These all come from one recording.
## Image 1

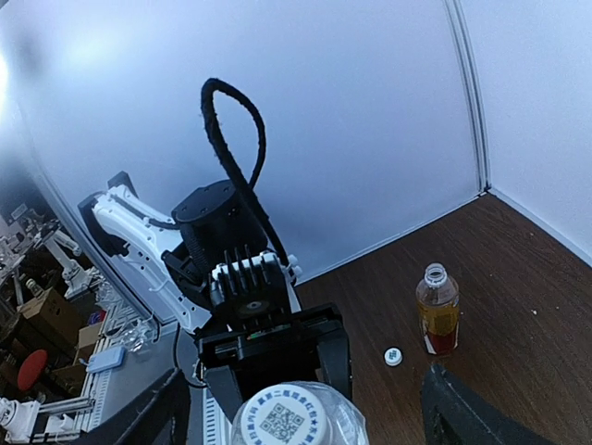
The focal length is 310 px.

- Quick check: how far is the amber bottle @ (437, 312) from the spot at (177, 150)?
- About 55.7 cm
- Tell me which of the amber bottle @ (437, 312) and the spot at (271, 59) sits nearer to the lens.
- The amber bottle @ (437, 312)
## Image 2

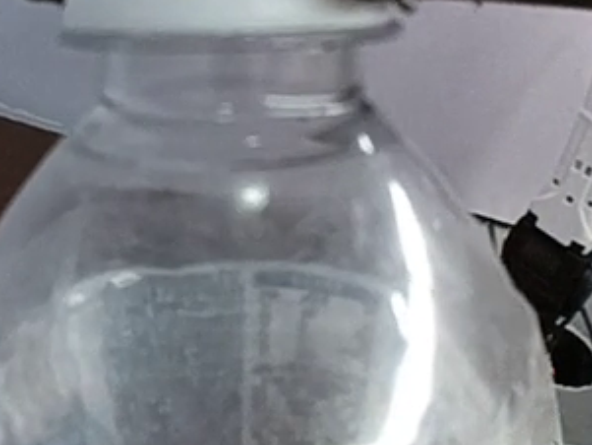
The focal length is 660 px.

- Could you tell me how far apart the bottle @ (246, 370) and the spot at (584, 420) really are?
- About 60.0 cm
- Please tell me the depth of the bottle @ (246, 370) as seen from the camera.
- About 5.9 cm
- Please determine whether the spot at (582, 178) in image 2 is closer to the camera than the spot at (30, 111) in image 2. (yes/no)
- Yes
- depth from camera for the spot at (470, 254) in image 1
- About 61.1 cm
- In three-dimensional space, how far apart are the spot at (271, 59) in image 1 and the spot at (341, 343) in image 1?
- About 54.6 cm
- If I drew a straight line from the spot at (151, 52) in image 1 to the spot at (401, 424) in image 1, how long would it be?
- About 78.1 cm
